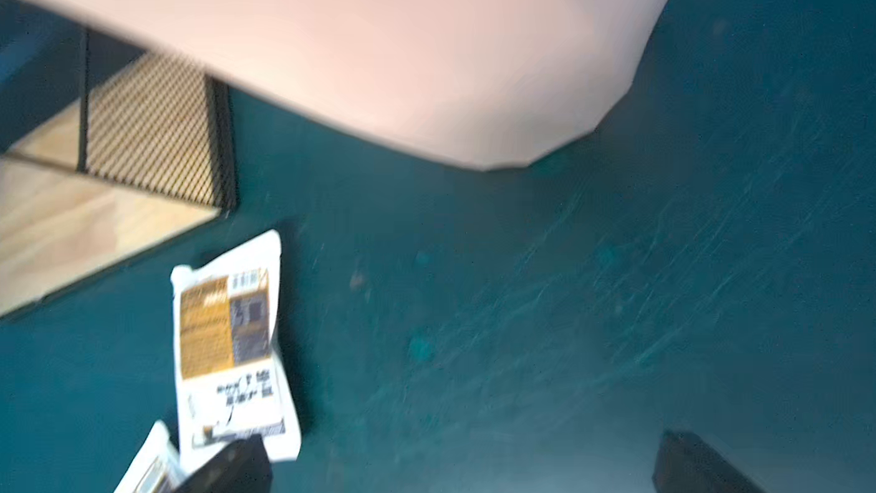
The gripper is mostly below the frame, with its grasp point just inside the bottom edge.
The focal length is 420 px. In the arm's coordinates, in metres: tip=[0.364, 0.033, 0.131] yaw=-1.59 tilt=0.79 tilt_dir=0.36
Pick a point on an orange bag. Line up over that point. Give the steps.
Orange bag: at (231, 340)
Where the gripper would land: (540, 411)
Offset right in the image ~ -0.190 m
Offset up in the image ~ 0.030 m
Image right, in the arm's axes = (cos(yaw), sin(yaw)) = (cos(-1.59), sin(-1.59)) = (-0.019, -1.000)
Image up, in the arm's axes = (-sin(yaw), cos(yaw)) = (1.000, -0.019)
Move = offset right * image right + offset up * image up = -0.190 * (-0.019, -1.000) + 0.030 * (1.000, -0.019) = (0.034, 0.189) m
Goal = tip + move = (0.364, 0.033) + (0.034, 0.189) = (0.398, 0.222) m
Length of the move = sqrt(0.034**2 + 0.189**2) = 0.192 m
Already lined up (within 0.02 m)? 0.192 >= 0.02, so no
